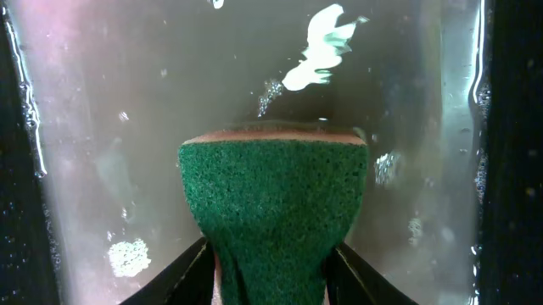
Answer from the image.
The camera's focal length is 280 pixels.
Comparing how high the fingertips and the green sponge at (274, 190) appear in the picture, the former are lower.
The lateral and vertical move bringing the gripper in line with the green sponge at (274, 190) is 0.002 m right and 0.029 m up.
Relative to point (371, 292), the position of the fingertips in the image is higher.
